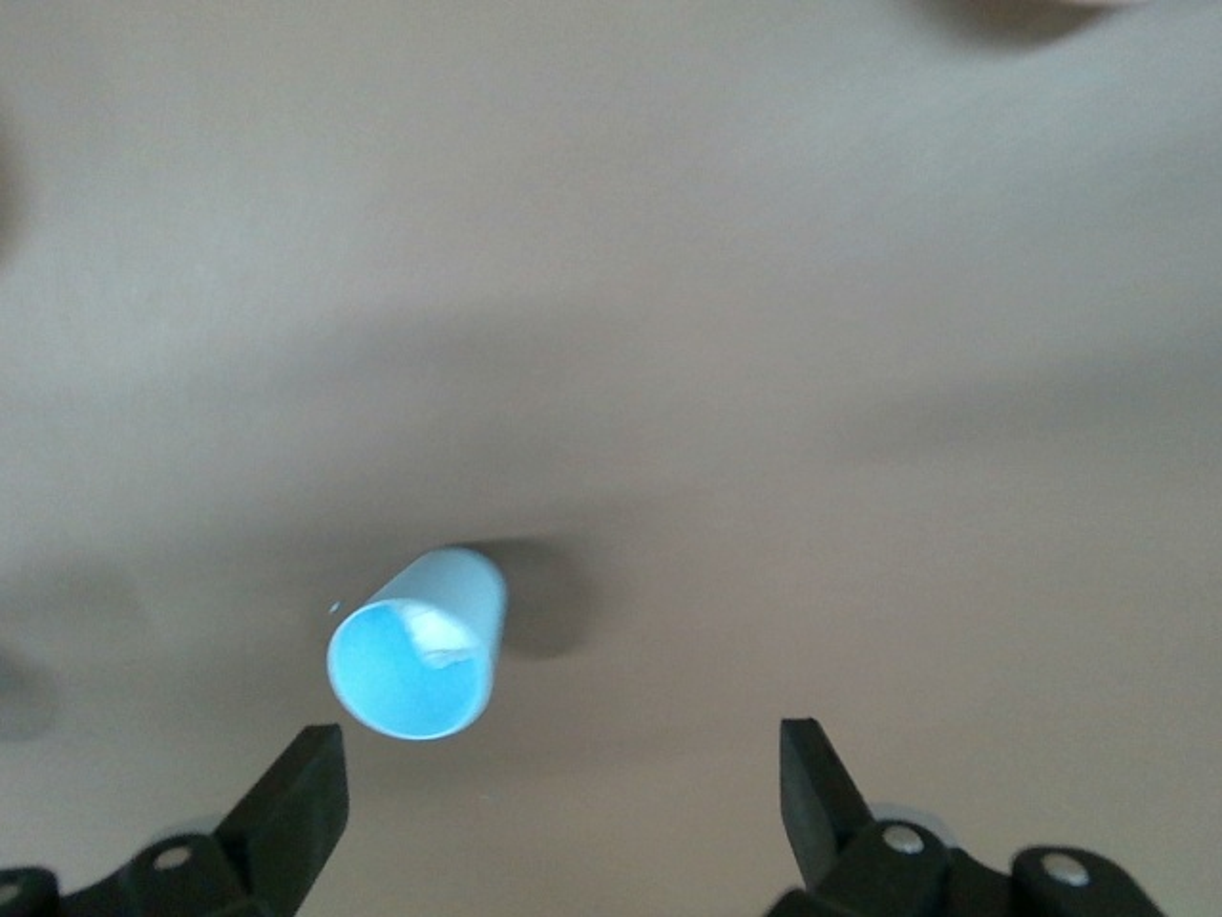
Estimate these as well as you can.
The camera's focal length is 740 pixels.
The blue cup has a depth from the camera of thirty-eight centimetres.
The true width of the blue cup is ten centimetres.
